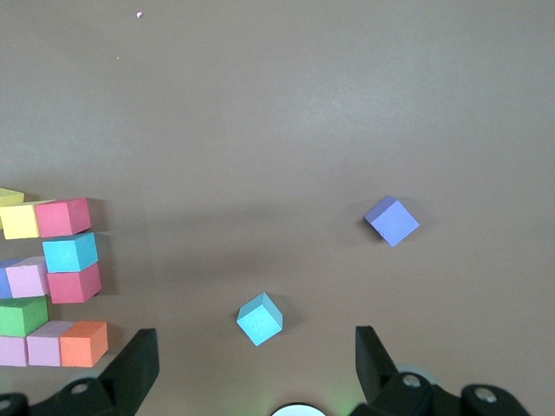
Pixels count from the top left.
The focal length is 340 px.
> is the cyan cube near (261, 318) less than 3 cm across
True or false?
False.
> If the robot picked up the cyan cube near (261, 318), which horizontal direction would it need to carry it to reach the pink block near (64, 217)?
left
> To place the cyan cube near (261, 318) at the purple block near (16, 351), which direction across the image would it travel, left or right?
left
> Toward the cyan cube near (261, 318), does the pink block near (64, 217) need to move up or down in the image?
down
